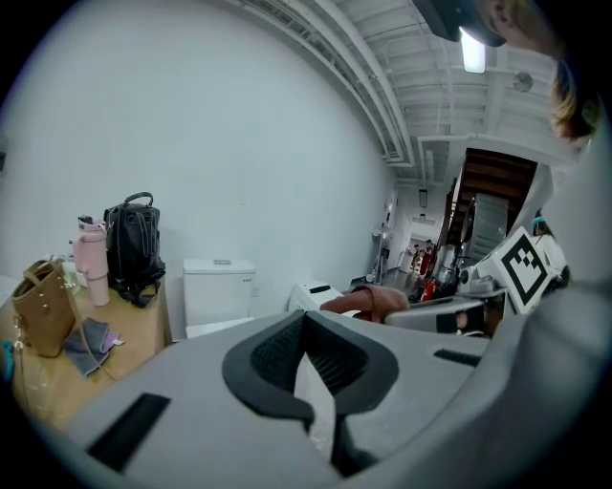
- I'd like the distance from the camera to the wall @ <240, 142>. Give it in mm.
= 699
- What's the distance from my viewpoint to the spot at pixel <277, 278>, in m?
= 1.129
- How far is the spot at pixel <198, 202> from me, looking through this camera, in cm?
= 63.9
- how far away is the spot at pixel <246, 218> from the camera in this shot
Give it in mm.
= 846
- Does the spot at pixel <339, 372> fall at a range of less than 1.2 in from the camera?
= no
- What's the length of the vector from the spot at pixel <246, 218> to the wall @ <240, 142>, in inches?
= 17.9
